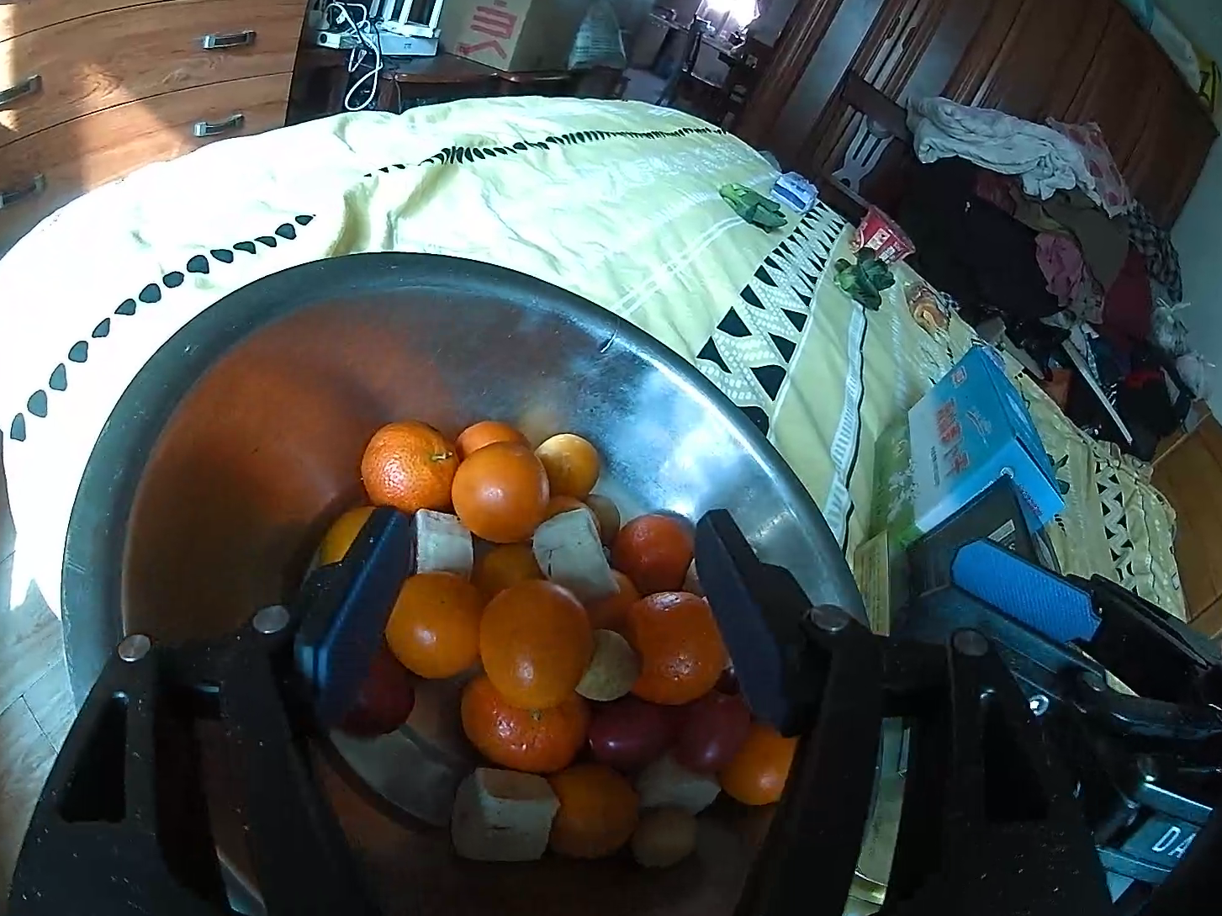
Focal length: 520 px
Question: The mandarins width? Measure in centimetres. Just the number.
Answer: 3.5

Question: What distance separates the bowl near (644,371) from the mandarins near (501,489)? Measure in centimetres. Just the number.
Answer: 11.0

Question: Looking at this photo, what's the depth of the mandarins? Measure in centimetres. Just the number.
Answer: 17.6

Question: From this vantage point, how far off is the bowl? Measure in centimetres. Just the number.
Answer: 25.5

